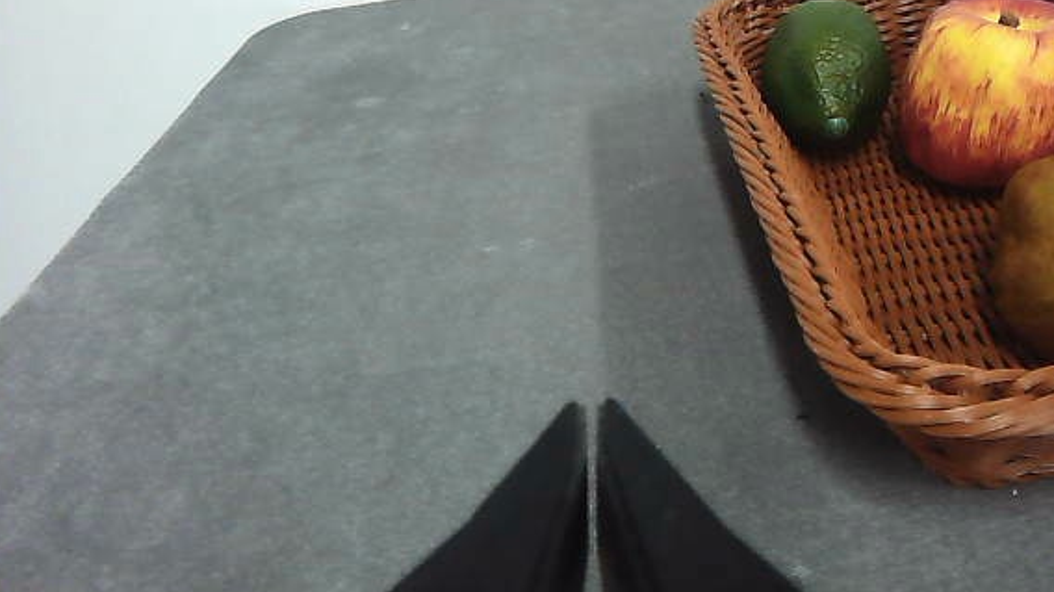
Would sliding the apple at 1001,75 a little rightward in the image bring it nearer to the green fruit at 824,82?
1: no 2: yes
1: no
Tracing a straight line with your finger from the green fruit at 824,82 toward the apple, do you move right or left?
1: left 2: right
2: right
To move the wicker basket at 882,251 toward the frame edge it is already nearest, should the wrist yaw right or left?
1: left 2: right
1: left
